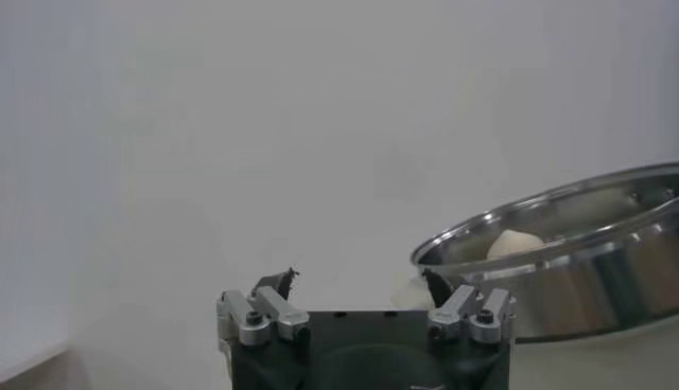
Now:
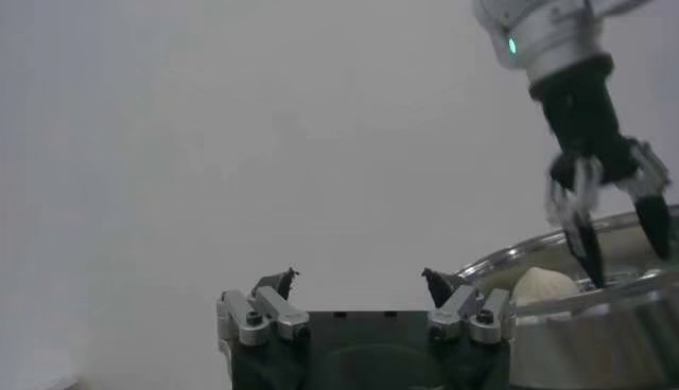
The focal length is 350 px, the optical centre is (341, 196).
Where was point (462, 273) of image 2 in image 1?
[438, 238]
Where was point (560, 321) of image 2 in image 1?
[526, 273]
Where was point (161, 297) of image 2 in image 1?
[145, 269]
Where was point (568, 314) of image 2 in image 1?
[532, 266]
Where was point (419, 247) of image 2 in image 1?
[400, 215]
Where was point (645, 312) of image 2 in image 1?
[601, 262]
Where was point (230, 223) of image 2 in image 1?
[212, 194]
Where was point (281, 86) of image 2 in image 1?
[260, 54]
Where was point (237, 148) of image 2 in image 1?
[216, 119]
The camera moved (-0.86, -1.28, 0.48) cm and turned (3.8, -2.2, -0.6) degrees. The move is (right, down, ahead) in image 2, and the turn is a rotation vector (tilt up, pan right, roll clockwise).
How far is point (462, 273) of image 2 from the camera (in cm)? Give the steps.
Match in image 1: (438, 238)
Lens distortion: small
With the camera's turn undone = (438, 238) rotated by (-3.8, 2.2, 0.6) degrees = (453, 264)
Parallax in x = 453 − 462 = -9 px, too small to triangulate
Estimated depth ≈ 47.6 cm
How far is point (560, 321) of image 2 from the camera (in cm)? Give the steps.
Match in image 1: (526, 273)
Lens distortion: small
With the camera's turn undone = (526, 273) rotated by (-3.8, 2.2, 0.6) degrees = (546, 302)
Parallax in y = 302 − 321 = -19 px
Pixels from centre = 302 − 196 = 106 px
Depth = (focal length × move down − pixels from centre × move ahead) / parallax = (350 × (-1.28) − 106 × 0.48) / (-19) = (-448 − 50.88) / (-19) = -498.88 / (-19) = 26.3 cm
